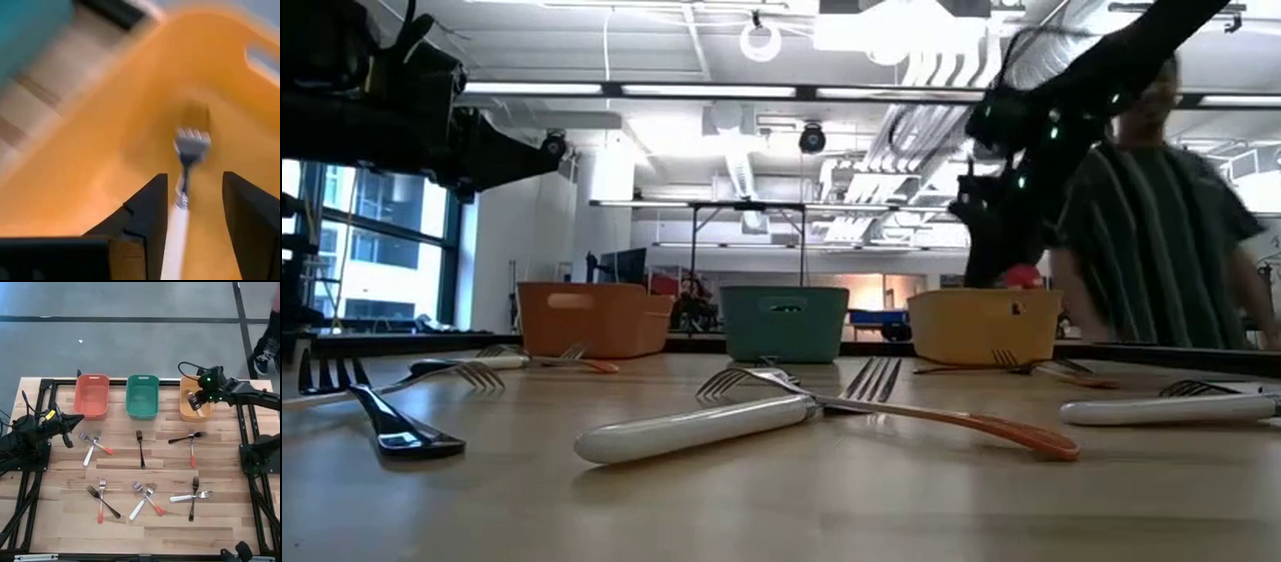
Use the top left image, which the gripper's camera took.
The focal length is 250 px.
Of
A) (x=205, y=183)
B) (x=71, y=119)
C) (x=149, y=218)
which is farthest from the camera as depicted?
(x=205, y=183)

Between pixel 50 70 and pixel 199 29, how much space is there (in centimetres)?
15.1

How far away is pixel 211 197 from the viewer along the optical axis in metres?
0.19

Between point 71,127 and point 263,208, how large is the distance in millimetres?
113

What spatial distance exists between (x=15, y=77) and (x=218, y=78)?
0.595 ft

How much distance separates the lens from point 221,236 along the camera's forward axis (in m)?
0.18

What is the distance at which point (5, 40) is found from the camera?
0.20m

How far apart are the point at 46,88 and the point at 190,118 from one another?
0.14m

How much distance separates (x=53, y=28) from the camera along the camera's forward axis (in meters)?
0.23

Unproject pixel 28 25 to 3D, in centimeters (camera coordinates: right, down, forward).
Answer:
(-8.6, -9.0, 20.8)

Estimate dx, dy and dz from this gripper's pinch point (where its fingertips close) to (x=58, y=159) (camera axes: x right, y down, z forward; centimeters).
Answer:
(-7.3, -0.7, 5.2)

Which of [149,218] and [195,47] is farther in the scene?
[195,47]

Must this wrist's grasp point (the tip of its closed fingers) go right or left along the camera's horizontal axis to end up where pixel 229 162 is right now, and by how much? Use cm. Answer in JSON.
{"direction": "right", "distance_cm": 4.9}

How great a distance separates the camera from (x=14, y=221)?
0.519ft

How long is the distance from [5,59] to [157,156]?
0.14 meters

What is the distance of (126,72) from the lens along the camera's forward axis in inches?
6.19

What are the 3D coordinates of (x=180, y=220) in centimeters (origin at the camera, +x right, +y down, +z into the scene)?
(3.0, 5.9, 18.3)

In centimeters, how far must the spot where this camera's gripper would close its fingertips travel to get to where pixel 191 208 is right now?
9.2

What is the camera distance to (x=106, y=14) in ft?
0.83

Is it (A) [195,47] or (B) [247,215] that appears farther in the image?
(A) [195,47]

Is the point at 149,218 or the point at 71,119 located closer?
the point at 149,218

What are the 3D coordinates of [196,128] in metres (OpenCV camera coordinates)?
(0.047, -0.010, 0.205)

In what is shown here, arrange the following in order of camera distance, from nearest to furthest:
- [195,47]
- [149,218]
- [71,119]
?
1. [149,218]
2. [71,119]
3. [195,47]

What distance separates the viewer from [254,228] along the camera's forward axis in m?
0.07

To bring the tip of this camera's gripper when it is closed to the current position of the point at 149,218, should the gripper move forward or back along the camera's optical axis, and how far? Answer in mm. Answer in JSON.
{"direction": "back", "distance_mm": 41}

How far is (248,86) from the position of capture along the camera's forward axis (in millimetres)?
182

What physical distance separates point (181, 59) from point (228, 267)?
15.4cm
